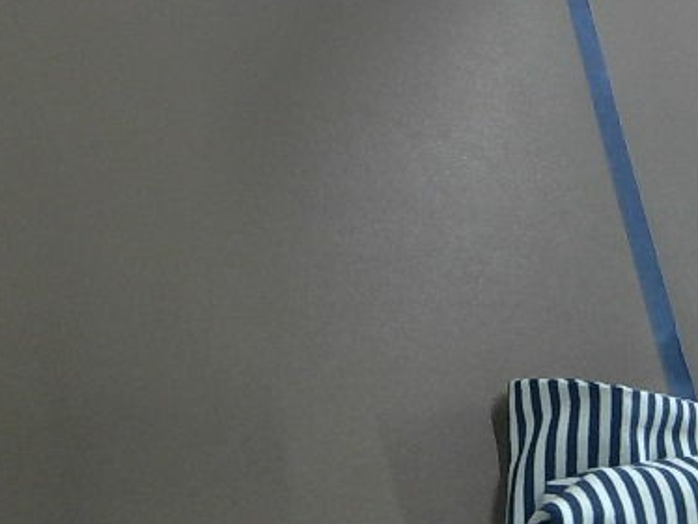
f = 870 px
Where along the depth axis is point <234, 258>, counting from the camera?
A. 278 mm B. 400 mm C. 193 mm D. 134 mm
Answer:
A
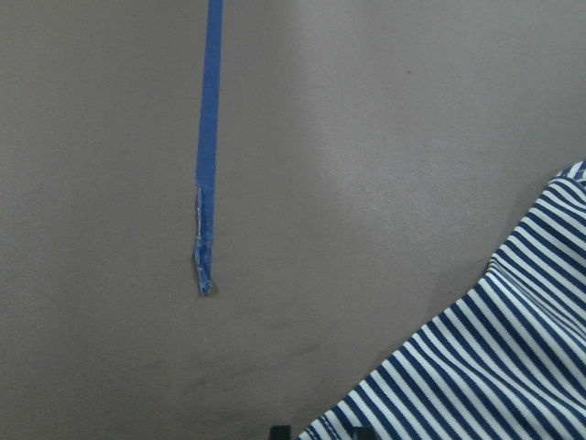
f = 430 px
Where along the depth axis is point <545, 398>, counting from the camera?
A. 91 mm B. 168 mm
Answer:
B
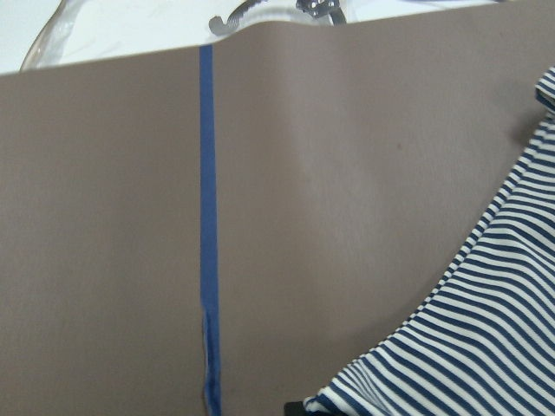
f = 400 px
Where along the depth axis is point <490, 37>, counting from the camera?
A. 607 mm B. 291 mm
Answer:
B
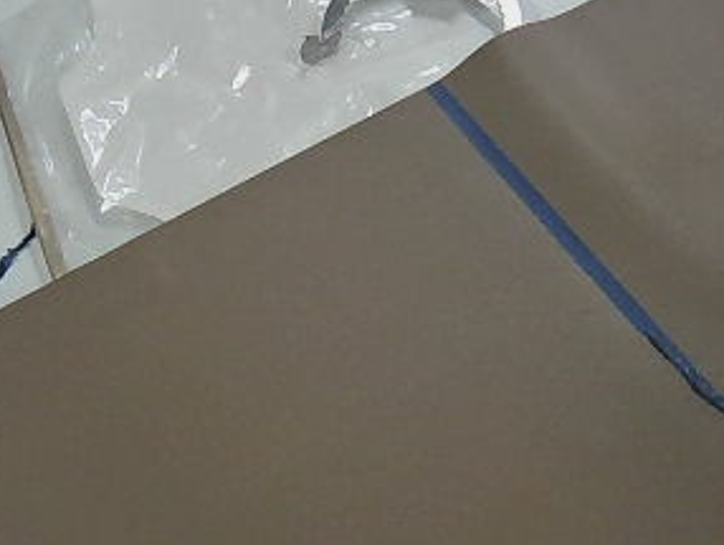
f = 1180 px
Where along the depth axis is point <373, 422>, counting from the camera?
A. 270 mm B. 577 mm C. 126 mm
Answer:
B
